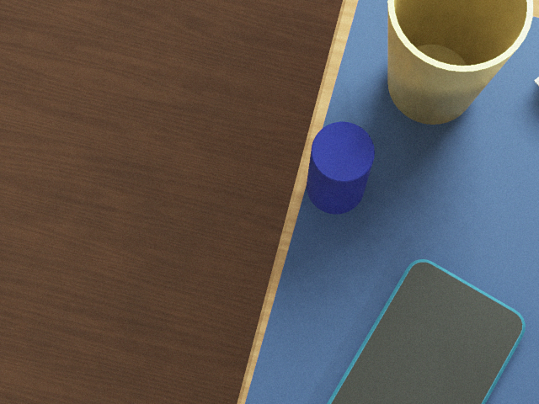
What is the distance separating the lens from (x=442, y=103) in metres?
0.730

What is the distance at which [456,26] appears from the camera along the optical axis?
0.764m

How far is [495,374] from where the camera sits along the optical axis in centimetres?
73.3

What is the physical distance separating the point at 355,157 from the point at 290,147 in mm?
823

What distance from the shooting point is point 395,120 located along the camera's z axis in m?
0.780

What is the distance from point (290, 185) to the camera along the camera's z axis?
151.4cm

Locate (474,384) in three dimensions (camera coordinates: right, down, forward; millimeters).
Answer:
(113, 100, 731)

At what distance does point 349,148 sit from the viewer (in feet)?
2.315

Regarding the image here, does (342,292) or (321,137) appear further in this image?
(342,292)

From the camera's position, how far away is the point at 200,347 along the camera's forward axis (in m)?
1.463

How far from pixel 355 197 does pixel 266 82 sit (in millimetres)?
819

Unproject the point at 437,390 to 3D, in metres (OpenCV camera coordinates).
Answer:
(0.092, 0.103, 0.730)

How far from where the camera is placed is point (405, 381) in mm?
731

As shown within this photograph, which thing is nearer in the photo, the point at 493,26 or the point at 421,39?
the point at 493,26

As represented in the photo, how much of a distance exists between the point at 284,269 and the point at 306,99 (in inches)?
31.58

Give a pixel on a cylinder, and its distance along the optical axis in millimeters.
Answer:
[339, 167], 703 millimeters

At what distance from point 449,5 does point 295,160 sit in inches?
30.79

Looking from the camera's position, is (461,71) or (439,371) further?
(439,371)
